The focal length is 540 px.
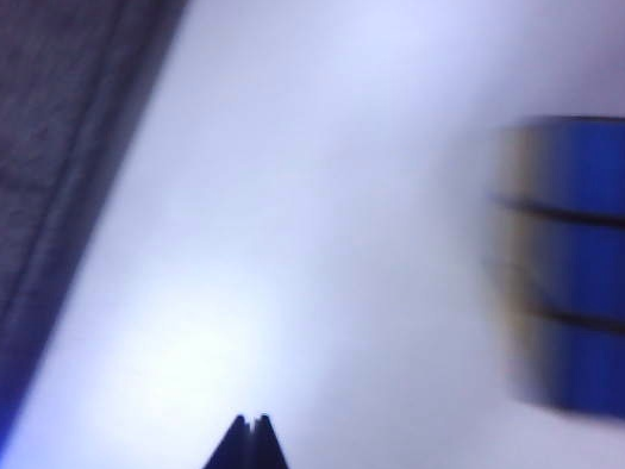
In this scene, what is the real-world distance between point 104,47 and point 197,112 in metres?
0.034

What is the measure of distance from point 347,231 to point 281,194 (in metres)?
0.024

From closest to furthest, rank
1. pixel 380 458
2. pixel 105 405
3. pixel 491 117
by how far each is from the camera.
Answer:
pixel 491 117
pixel 380 458
pixel 105 405

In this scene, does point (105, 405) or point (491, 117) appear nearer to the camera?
point (491, 117)

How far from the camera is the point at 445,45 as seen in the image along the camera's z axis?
0.520 feet

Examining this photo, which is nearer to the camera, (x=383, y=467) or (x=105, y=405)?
(x=383, y=467)

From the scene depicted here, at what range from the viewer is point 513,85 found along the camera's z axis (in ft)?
0.511

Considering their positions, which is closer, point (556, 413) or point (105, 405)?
point (556, 413)

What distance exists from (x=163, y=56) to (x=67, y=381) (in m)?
0.125

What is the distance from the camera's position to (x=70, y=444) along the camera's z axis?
0.681ft

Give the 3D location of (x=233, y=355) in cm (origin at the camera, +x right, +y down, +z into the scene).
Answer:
(-2.7, 4.1, 18.7)

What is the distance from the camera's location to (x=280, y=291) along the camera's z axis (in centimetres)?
18.0

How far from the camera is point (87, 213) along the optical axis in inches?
7.19

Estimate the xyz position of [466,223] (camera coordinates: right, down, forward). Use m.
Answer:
(0.046, -0.003, 0.164)

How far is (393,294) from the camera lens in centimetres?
17.2

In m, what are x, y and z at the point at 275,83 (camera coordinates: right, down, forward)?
(-0.012, -0.048, 0.171)

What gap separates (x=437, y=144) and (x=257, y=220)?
0.062 meters

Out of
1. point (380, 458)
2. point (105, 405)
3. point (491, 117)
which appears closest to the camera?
point (491, 117)

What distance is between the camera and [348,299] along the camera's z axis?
0.576 feet

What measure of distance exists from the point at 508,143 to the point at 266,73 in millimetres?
77

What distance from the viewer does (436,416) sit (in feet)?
0.572

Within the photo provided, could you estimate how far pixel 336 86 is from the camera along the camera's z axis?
167mm

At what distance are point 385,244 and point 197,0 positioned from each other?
3.91 inches
